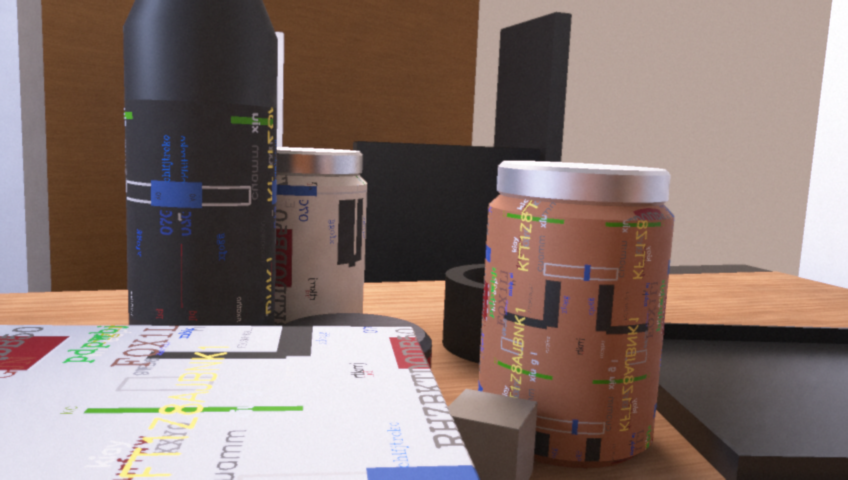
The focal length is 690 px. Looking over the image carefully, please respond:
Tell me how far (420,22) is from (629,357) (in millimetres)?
5027

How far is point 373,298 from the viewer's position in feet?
1.946

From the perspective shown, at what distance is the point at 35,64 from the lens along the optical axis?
6.370 feet

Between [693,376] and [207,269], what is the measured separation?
0.288m

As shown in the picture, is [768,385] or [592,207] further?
[768,385]

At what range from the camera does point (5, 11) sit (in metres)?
1.716

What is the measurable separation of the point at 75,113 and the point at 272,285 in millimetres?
3270

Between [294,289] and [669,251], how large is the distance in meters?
0.215

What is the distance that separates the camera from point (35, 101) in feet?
6.359

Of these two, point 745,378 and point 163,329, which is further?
point 745,378

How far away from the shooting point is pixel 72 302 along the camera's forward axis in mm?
535

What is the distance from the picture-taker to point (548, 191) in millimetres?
283

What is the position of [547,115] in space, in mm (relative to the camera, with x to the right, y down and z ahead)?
(373, -376, 2083)

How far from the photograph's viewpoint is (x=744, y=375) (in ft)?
1.383

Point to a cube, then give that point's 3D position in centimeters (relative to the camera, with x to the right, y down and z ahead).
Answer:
(497, 433), at (2.8, 7.3, 26.1)

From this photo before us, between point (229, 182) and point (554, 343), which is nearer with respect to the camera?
point (554, 343)

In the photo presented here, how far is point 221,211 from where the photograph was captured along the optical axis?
1.106ft

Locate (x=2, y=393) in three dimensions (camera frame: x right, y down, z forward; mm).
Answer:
(-117, 43, 191)
